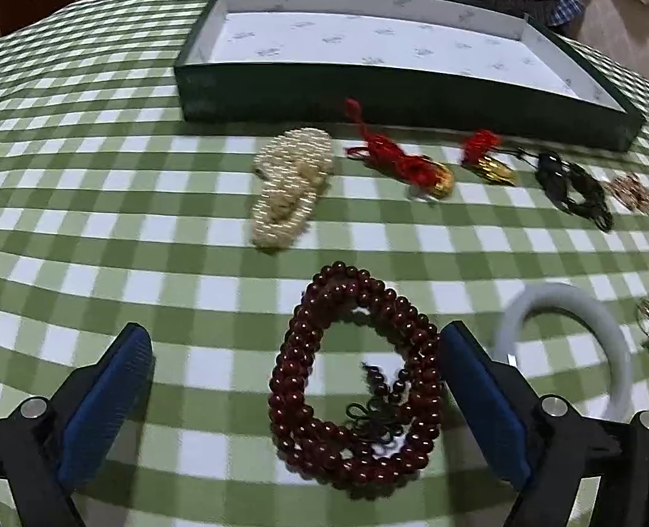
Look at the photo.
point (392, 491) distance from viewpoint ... 10 cm
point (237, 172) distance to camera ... 17 cm
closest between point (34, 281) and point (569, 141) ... Point (34, 281)
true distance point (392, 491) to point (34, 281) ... 15 cm
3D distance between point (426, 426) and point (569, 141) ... 22 cm
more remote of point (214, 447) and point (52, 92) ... Point (52, 92)
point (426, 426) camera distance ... 11 cm
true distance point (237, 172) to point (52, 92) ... 19 cm
